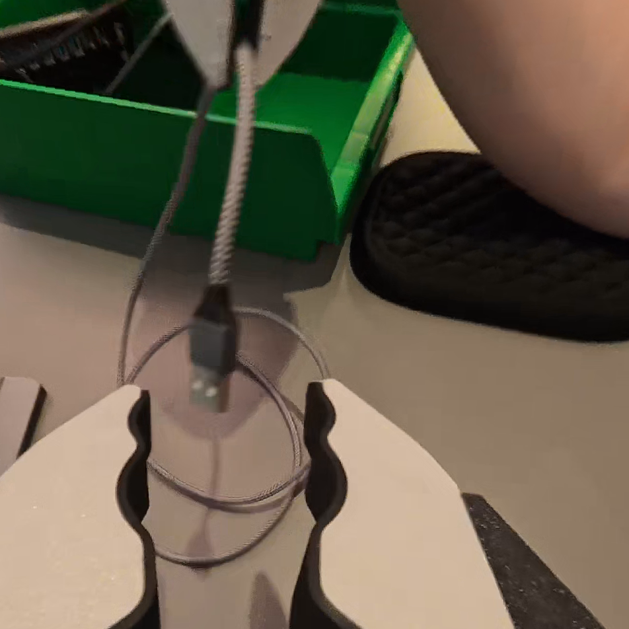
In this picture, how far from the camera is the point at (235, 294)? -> I'd estimate 35.2 cm.
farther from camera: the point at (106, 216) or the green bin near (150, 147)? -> That's the point at (106, 216).
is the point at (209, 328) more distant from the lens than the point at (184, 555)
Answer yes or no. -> no
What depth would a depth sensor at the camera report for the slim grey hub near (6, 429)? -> Roughly 28.0 cm from the viewpoint.
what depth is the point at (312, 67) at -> That's 47.8 cm.
